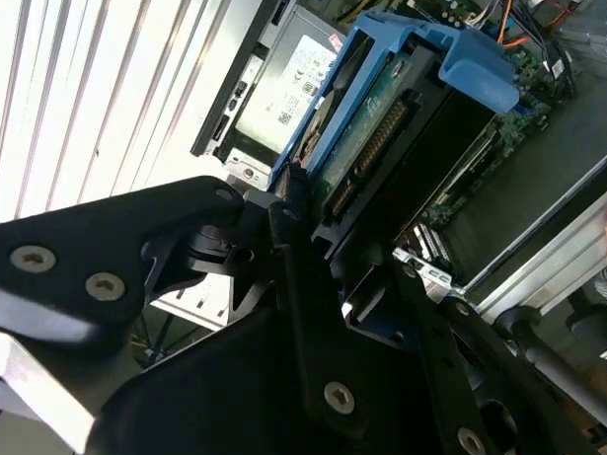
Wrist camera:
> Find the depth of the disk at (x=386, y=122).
The camera is 117 millimeters from the disk at (x=386, y=122).
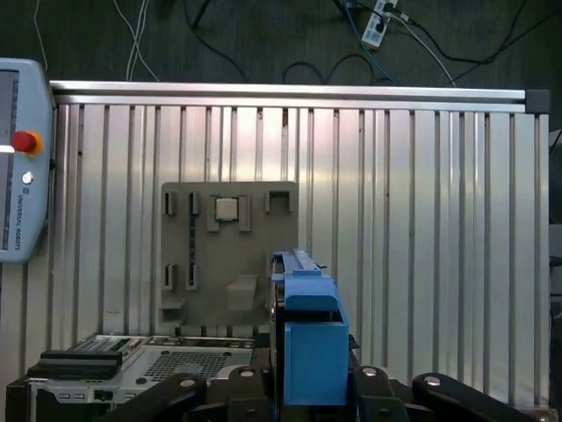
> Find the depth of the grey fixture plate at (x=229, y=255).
The camera is 531 millimeters from the grey fixture plate at (x=229, y=255).
